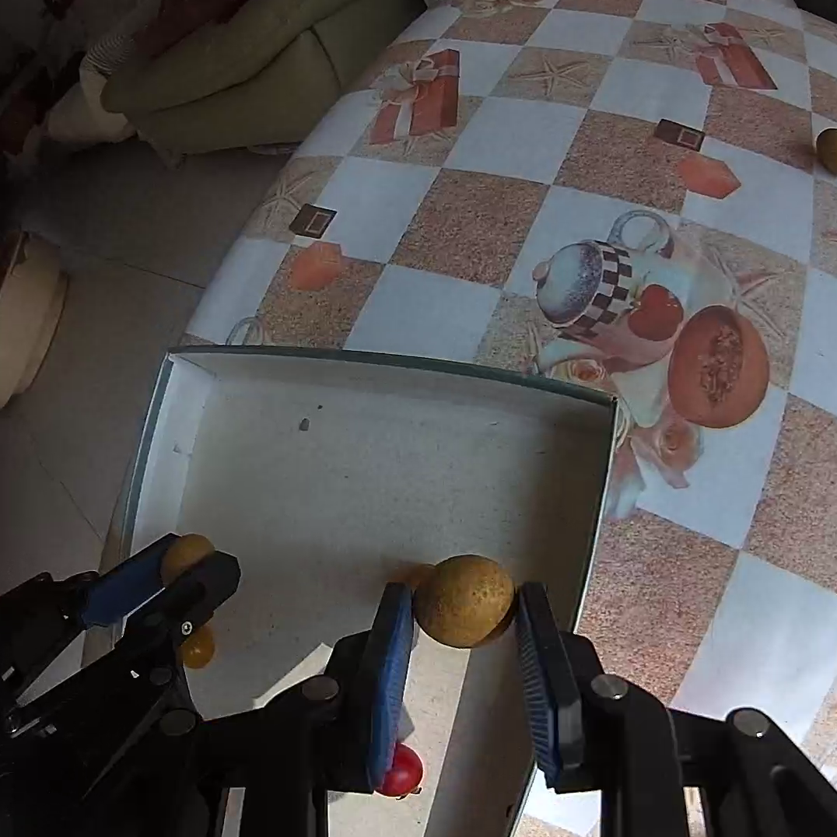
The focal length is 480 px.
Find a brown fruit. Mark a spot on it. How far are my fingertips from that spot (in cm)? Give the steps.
Where the fingertips would meet: at (465, 609), depth ≈ 12.9 cm
Brown fruit: at (462, 600), depth ≈ 11.1 cm
Forward = object depth − fingertip depth = 11.1 − 12.9 = -1.8 cm
Right of the fingertips ≈ -0.1 cm
Down from the fingertips ≈ -0.7 cm
Straight-line distance = √(forward² + right² + down²) = √((-1.8)² + (-0.1)² + (-0.7)²) = 1.9 cm
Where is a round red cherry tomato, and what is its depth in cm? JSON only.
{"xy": [401, 780], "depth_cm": 15.3}
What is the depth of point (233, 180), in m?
1.108
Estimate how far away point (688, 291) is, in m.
0.172
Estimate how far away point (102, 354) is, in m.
1.173
